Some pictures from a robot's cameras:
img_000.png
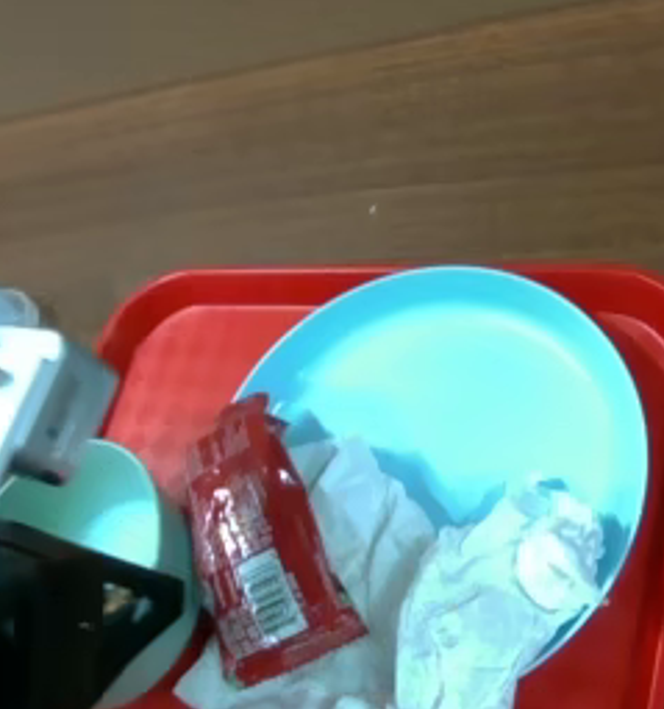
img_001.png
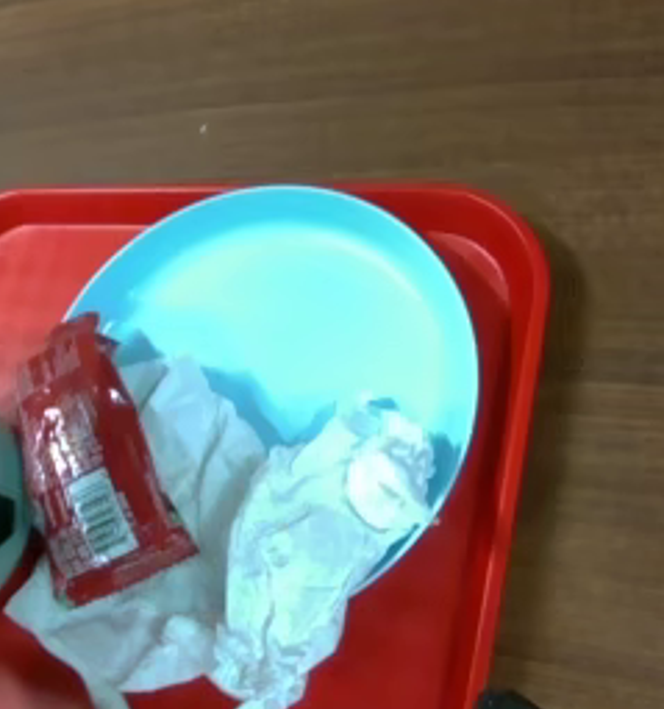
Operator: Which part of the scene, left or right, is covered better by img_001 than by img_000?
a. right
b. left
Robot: a
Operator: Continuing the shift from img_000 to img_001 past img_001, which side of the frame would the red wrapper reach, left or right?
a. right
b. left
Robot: b
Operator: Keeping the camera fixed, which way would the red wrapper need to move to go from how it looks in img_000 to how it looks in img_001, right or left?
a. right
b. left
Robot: b
